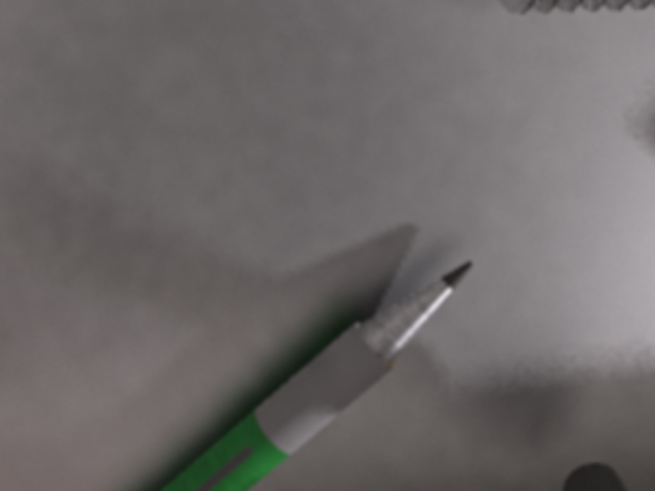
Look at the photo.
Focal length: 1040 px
Prompt: How far from the camera would you say the spot at pixel [444, 243] is?
Options: 48 inches | 11 inches | 6 inches | 23 inches
Response: 6 inches

Prompt: What is the depth value of the spot at pixel [566, 188]?
Options: 9 inches | 5 inches
Response: 5 inches

Prompt: Does the camera see the spot at pixel [634, 285] at a greater distance than the spot at pixel [138, 69]?
Options: No | Yes
Response: Yes

Prompt: What distance separates the spot at pixel [509, 162] from the camera?
Options: 24 inches | 11 inches | 51 inches | 5 inches
Response: 5 inches

Prompt: Estimate how far from the lens the spot at pixel [516, 160] is.
Options: 1 inch | 5 inches | 12 inches | 2 inches
Response: 5 inches

Prompt: How far is the spot at pixel [41, 451] located from the spot at pixel [509, 162]?
Options: 3 inches | 2 inches
Response: 3 inches

Prompt: What distance is the spot at pixel [41, 451] from the camera at?
Options: 6 inches | 10 inches
Response: 6 inches

Prompt: Let me check the distance from the spot at pixel [138, 69] to the spot at pixel [634, 285]. A rough figure will do.
Response: 3 inches.

